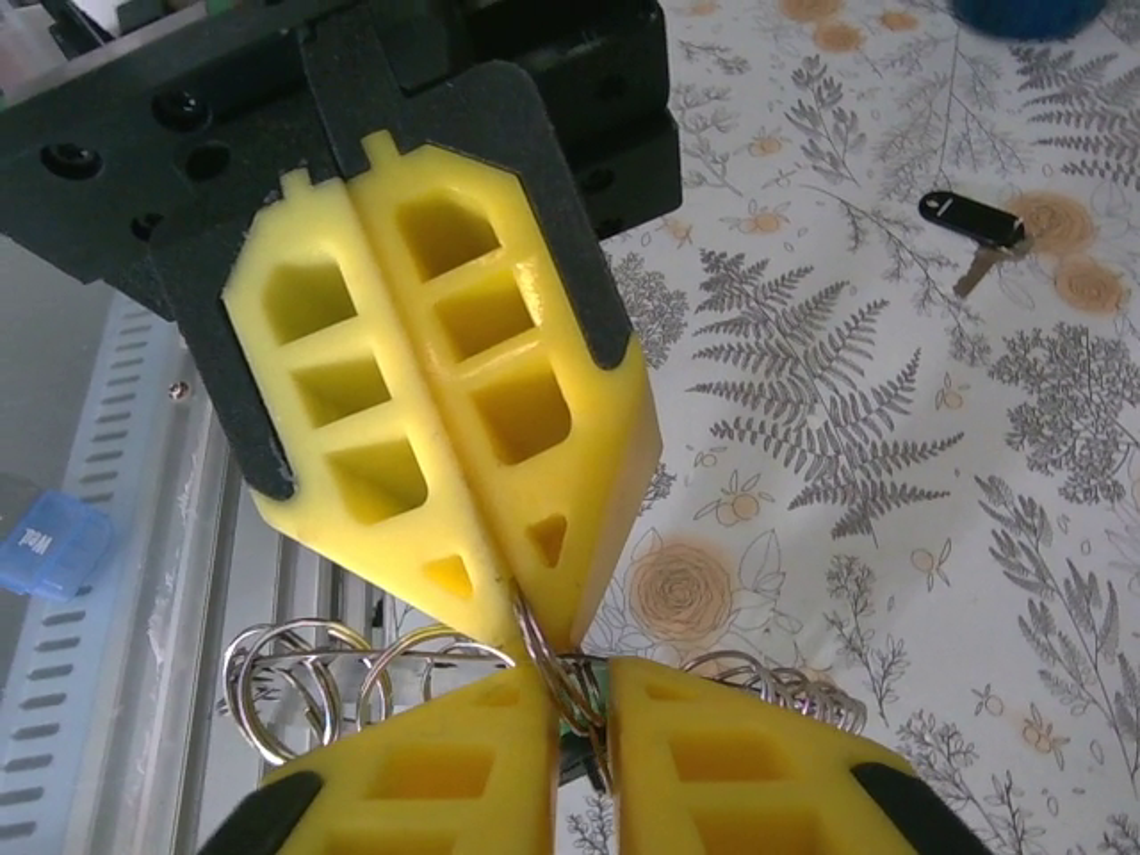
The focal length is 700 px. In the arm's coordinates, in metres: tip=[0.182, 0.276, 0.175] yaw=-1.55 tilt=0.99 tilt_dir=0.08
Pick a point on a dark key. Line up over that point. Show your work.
Dark key: pixel (971, 218)
Where the gripper would land: (626, 785)
Offset right in the image ≈ 0.177 m
Offset up in the image ≈ 0.234 m
Image right, in the arm's axes = (cos(yaw), sin(yaw)) = (cos(-1.55), sin(-1.55)) = (0.021, -1.000)
Image up, in the arm's axes = (-sin(yaw), cos(yaw)) = (1.000, 0.021)
Move = offset right × image right + offset up × image up = 0.177 × (0.021, -1.000) + 0.234 × (1.000, 0.021) = (0.238, -0.172) m
Goal = tip + move = (0.182, 0.276) + (0.238, -0.172) = (0.420, 0.104) m
Distance to move = √(0.238² + (-0.172)²) = 0.294 m
Lined up to begin with (within 0.02 m)? 0.294 ≥ 0.02, so no
